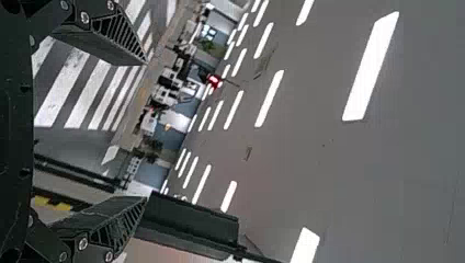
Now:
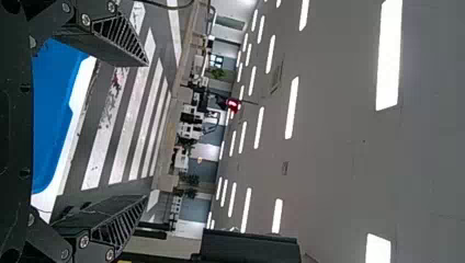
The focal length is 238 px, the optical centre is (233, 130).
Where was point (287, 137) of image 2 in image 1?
[257, 125]
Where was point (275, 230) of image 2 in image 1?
[224, 209]
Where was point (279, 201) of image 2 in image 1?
[233, 183]
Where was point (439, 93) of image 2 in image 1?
[398, 118]
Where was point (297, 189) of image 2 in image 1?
[253, 175]
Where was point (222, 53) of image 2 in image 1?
[216, 25]
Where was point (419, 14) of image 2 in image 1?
[404, 41]
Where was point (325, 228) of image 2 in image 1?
[268, 216]
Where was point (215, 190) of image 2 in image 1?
[176, 160]
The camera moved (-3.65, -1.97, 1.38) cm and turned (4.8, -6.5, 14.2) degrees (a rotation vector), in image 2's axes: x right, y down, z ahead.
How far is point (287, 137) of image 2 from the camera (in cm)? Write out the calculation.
Match in image 1: (257, 125)
Lens distortion: small
Without the rotation = (257, 125) rotated by (-4.8, 6.5, -14.2) degrees = (285, 136)
Parallax in x = 285 - 287 = -2 px, too small to triangulate
Depth ~ 447.6 cm
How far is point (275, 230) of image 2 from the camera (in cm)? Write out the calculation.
Match in image 1: (224, 209)
Lens distortion: small
Without the rotation = (224, 209) rotated by (-4.8, 6.5, -14.2) degrees = (274, 229)
Parallax in x = 274 - 275 = -1 px, too small to triangulate
Depth ~ 417.7 cm
